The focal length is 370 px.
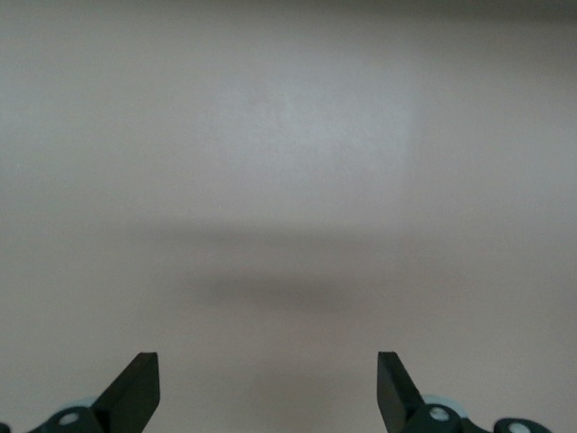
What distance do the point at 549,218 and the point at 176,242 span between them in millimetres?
527

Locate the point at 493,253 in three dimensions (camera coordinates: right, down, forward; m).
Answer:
(0.291, 0.053, 0.522)

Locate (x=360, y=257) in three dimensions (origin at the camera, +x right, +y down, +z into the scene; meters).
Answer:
(0.102, 0.058, 0.524)

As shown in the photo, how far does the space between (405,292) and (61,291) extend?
499 millimetres

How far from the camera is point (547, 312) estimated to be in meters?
0.533

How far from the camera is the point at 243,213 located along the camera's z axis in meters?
0.519

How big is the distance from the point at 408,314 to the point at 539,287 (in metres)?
0.192

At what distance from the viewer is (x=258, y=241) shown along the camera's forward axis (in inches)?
20.66

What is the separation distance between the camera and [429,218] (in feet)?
1.688

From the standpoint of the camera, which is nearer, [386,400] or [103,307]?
[386,400]

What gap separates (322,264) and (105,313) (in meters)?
0.325

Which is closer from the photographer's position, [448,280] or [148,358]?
[148,358]

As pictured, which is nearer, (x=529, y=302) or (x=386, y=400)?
(x=386, y=400)

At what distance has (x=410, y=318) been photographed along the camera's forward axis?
21.20 inches

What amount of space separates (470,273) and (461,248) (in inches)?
1.57

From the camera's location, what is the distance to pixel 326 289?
53.4 cm

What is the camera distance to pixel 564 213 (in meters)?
0.512

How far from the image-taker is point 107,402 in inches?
4.52

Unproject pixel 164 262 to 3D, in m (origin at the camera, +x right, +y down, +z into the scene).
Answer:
(-0.178, 0.067, 0.532)

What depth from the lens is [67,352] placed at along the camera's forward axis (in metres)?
0.552
